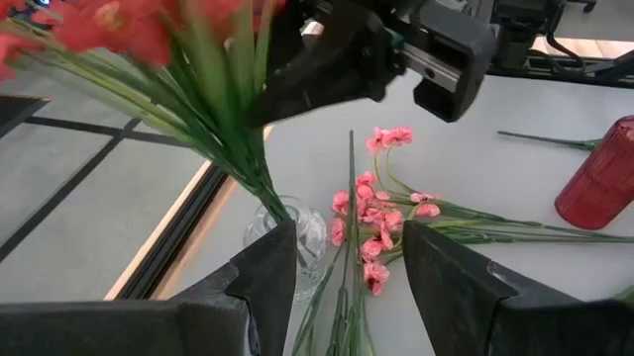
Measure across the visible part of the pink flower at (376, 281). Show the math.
Actual size: about 3.1 cm
Endpoints: (376, 261), (376, 295)
Size in the image = 295 - 261 = 34 px
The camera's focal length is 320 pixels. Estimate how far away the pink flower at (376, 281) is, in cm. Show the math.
Distance = focal length * actual size / size in the image = 320 * 3.1 / 34 = 29.2 cm
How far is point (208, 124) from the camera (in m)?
0.151
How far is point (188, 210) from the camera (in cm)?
37.1
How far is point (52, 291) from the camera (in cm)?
122.4
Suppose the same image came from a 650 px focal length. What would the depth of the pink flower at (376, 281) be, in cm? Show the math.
Distance = focal length * actual size / size in the image = 650 * 3.1 / 34 = 59.3 cm
